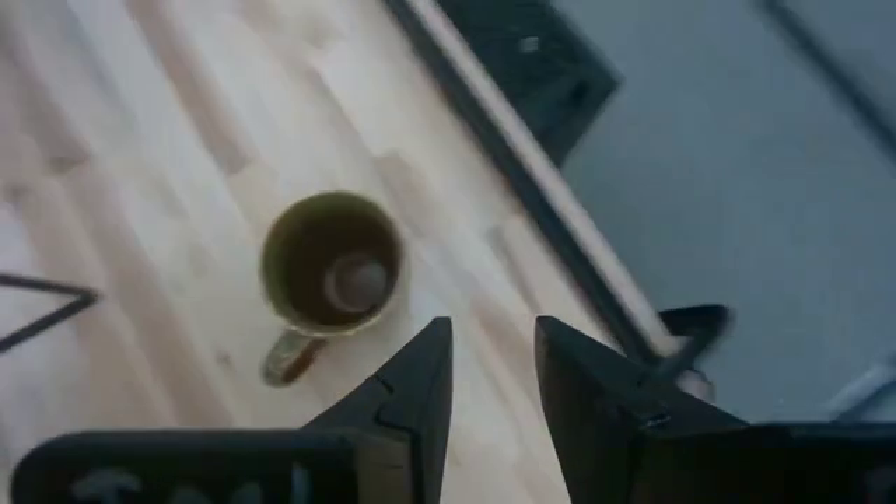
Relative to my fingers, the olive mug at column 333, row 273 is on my left.
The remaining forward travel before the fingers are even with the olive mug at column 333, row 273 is 0.284 metres.
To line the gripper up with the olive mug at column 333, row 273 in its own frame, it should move 0.116 metres to the left and 0.105 metres down.
